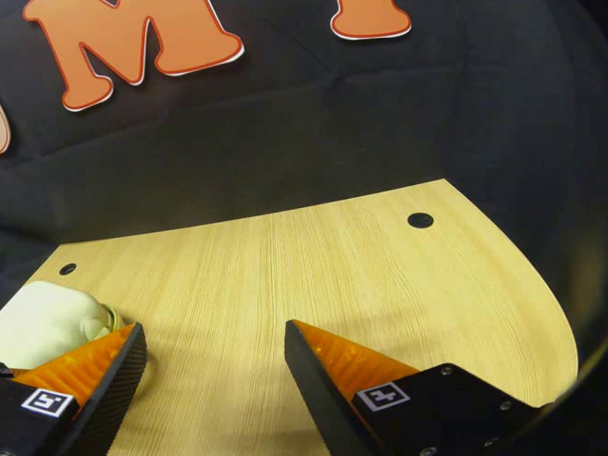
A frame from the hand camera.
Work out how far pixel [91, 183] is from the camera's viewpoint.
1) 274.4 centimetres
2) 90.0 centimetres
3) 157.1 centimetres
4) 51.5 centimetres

4

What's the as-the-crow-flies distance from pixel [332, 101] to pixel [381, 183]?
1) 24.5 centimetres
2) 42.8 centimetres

1

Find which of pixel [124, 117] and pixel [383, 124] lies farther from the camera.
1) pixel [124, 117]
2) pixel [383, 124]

2

